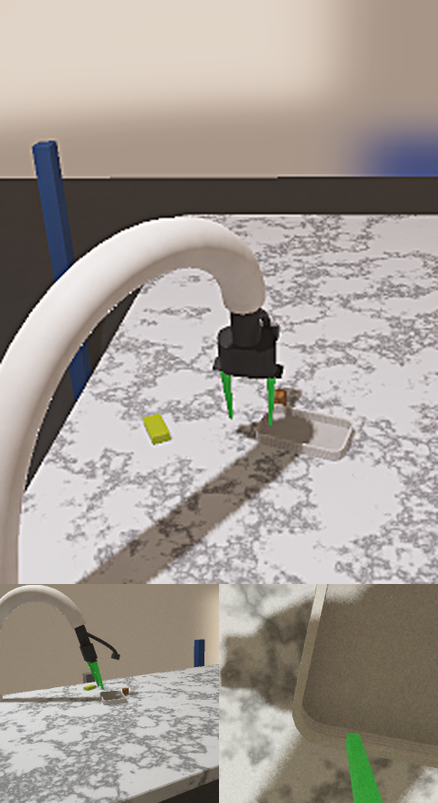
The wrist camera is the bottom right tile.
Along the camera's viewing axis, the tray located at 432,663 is 15 cm out.
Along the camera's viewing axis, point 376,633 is 15 cm out.
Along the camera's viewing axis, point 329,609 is 14 cm out.
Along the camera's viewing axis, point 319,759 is 17 cm out.
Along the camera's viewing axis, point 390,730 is 16 cm out.
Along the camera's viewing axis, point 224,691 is 16 cm out.
